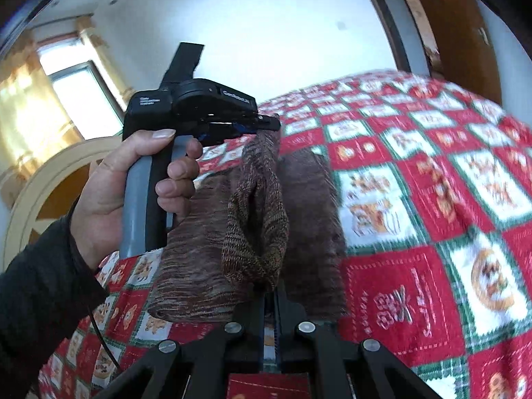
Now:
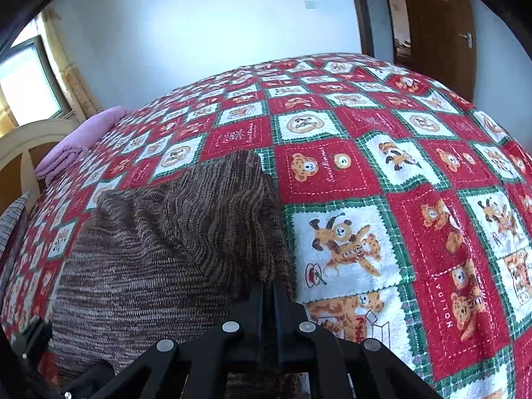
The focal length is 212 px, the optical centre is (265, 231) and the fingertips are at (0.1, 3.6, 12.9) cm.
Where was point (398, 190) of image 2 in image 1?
[403, 159]
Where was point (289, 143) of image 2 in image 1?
[337, 142]
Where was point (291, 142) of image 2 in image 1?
[337, 141]
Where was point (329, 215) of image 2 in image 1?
[361, 173]
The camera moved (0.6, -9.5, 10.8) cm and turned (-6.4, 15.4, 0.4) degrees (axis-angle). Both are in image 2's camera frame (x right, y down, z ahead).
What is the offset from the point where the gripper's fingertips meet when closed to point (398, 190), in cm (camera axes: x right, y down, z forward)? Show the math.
Match in image 1: (403, 159)
Lens distortion: too large to triangulate
Estimated depth ~ 16.1 cm
Right of the camera ~ 12.0 cm
Down from the camera ~ -3.7 cm
Offset = (right, down, depth) - fingertips = (12.0, -3.7, 16.1) - (0.1, 3.6, 12.9) = (11.9, -7.3, 3.2) cm
Between the fingers? no
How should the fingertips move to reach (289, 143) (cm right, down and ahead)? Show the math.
Match in image 1: (337, 142)
Lens distortion: too large to triangulate
Estimated depth ~ 23.2 cm
Right of the camera ~ 2.9 cm
Down from the camera ~ -10.3 cm
Offset = (right, down, depth) - fingertips = (2.9, -10.3, 23.2) - (0.1, 3.6, 12.9) = (2.8, -13.9, 10.3) cm
Between the fingers? no
